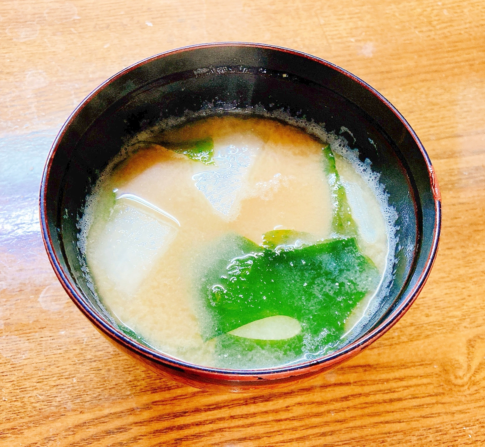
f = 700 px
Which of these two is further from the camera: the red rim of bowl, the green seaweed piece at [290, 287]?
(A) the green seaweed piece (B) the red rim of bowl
(A) the green seaweed piece

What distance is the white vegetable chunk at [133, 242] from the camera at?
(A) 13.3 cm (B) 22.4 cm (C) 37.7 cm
(B) 22.4 cm

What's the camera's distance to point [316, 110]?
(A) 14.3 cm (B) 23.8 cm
(B) 23.8 cm

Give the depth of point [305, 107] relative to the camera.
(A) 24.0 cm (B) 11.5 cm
(A) 24.0 cm

